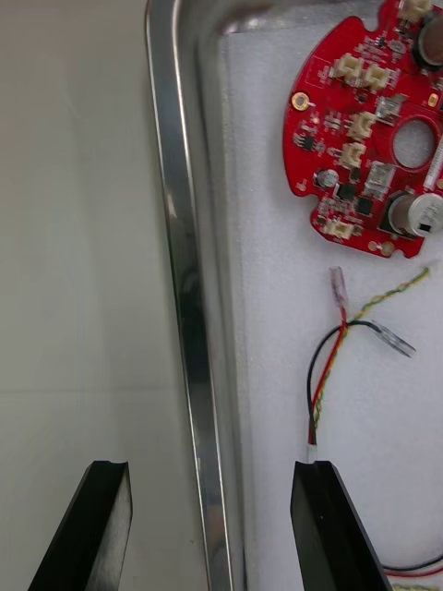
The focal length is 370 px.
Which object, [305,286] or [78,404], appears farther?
[78,404]

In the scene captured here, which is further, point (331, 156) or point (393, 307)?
point (393, 307)

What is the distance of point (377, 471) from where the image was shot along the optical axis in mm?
180

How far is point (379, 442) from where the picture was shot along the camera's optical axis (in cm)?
17.7

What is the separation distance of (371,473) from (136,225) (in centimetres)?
16.7

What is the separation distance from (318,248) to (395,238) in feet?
0.102

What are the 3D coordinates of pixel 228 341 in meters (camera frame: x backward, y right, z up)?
(-0.168, 0.007, -0.021)

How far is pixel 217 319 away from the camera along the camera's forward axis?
158mm

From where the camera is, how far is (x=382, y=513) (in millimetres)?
185

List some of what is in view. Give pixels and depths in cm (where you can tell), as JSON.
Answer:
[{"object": "bare table", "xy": [75, 231], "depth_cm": 17.0}, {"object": "black cable", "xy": [359, 322]}]

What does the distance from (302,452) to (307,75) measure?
16.6 cm

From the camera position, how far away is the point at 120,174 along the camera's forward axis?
0.537 feet

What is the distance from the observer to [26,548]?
0.699 ft

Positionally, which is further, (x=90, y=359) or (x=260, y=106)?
(x=90, y=359)

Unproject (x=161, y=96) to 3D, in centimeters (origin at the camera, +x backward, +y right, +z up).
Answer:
(-12.8, -1.8, 7.0)

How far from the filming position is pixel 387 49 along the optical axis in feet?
0.435

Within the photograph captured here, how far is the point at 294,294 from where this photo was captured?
0.539ft

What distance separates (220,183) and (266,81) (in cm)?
4.4
